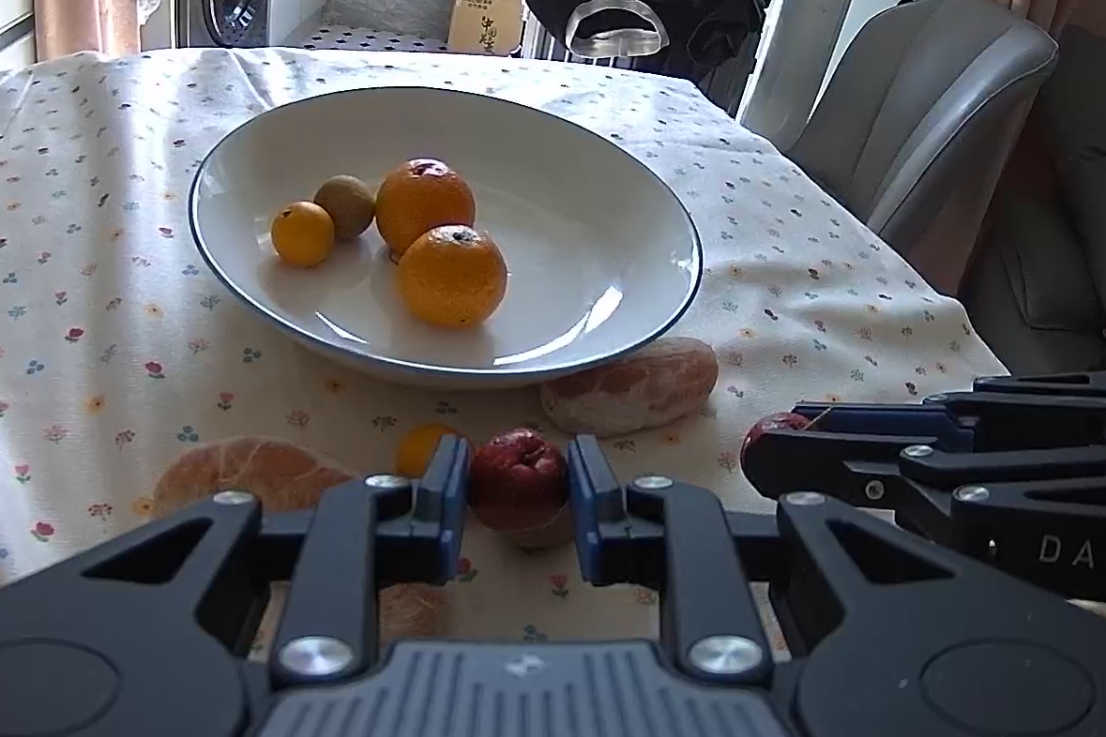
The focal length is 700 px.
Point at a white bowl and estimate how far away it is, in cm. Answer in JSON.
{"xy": [599, 247], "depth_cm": 31.4}
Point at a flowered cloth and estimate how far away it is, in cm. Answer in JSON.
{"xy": [10, 335], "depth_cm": 21.4}
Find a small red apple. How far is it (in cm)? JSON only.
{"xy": [516, 479], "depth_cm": 13.1}
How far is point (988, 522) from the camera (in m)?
0.11
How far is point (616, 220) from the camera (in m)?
0.32
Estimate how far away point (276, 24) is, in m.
2.12
